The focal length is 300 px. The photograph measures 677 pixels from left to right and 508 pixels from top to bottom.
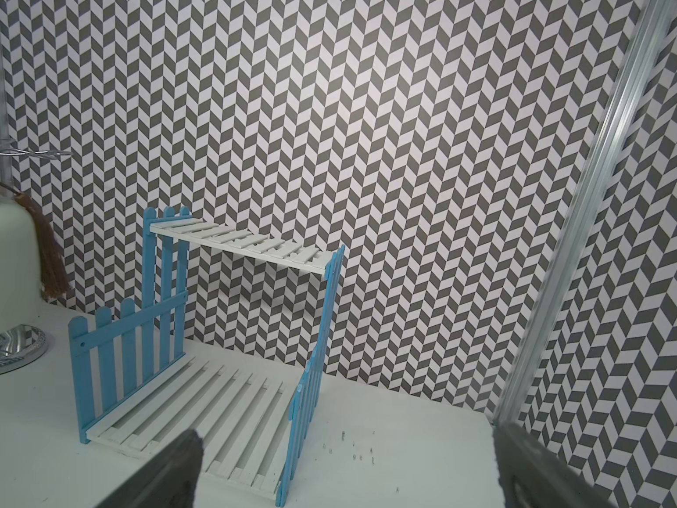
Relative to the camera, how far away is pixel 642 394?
0.395m

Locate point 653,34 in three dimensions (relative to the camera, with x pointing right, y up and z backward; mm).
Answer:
(496, 326, -498)

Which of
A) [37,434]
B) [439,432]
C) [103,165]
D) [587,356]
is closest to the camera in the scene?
[37,434]

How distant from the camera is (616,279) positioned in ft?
1.562

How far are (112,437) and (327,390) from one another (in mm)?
369

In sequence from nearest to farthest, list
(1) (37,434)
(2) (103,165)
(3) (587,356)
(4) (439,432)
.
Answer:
(1) (37,434), (3) (587,356), (4) (439,432), (2) (103,165)

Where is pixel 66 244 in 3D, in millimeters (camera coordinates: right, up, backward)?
(-623, 19, -653)

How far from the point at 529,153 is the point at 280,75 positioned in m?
0.479

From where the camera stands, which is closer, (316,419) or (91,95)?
(316,419)

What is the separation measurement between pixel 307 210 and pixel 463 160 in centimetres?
31.1

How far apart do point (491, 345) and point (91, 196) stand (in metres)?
0.917

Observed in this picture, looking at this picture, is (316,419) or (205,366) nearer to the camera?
(316,419)

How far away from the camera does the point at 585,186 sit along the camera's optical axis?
54.6cm

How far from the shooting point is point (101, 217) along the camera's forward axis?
0.639m

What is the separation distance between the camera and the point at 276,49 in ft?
1.818

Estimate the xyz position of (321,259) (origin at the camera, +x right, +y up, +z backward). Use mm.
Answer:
(-24, -9, -442)

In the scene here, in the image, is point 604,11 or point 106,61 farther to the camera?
point 106,61

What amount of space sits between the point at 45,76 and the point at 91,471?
706 mm

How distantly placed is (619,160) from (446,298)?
0.358m

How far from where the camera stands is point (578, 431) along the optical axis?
18.59 inches

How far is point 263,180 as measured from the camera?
60.1cm

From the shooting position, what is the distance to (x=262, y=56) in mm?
558

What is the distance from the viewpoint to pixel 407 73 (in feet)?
1.811
